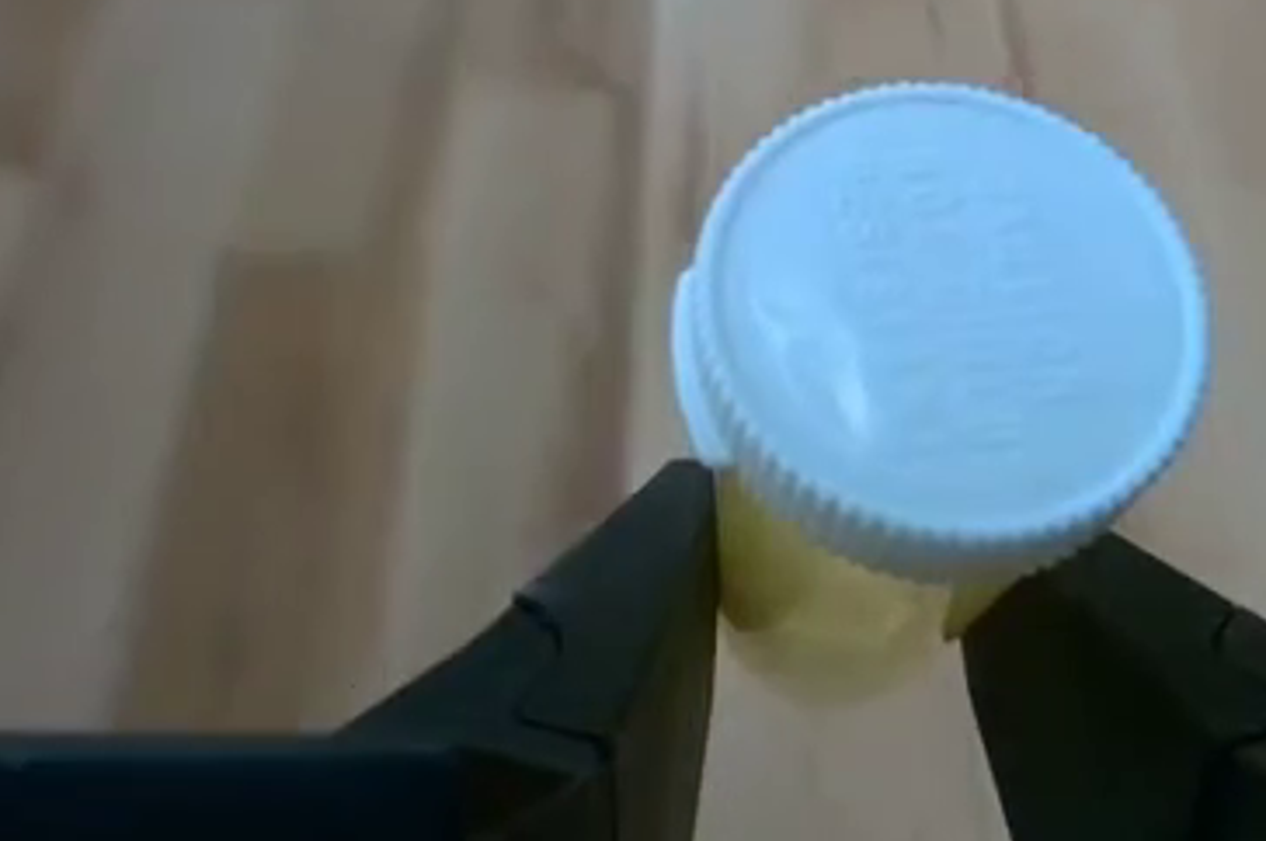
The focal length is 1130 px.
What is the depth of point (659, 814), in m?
0.073
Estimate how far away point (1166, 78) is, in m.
0.280
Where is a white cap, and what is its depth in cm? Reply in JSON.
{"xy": [940, 328], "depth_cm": 5.9}
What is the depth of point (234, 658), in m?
0.196
